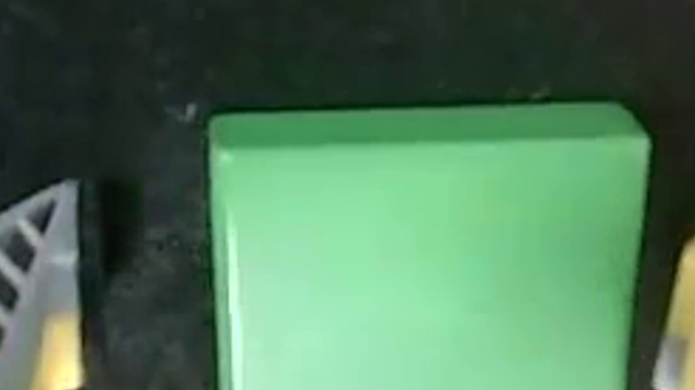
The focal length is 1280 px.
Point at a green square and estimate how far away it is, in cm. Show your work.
Location: (425, 267)
Opposite edges: (218, 302), (630, 296)
Apparent size = √((630 − 218)² + (302 − 296)²) = 412 px
Real size ≈ 3.5 cm
Distance = focal length × real size ÷ apparent size = 1280 × 3.5 ÷ 412 = 10.9 cm
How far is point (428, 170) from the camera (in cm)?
10.6
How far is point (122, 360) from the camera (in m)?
0.123
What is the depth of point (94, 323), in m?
0.121
